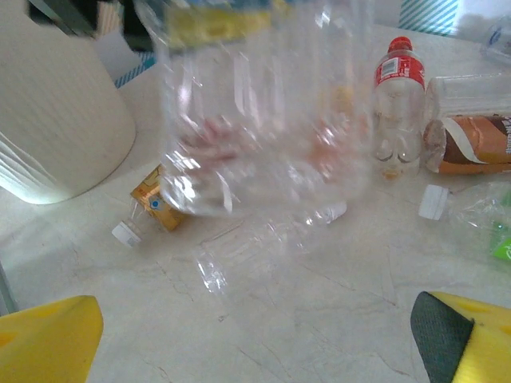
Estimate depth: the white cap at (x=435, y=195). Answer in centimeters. Roughly 28.7 cm.
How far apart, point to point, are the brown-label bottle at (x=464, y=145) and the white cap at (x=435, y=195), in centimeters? Just about 6.0 cm.
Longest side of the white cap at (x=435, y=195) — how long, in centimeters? I'd say 3.1 cm.
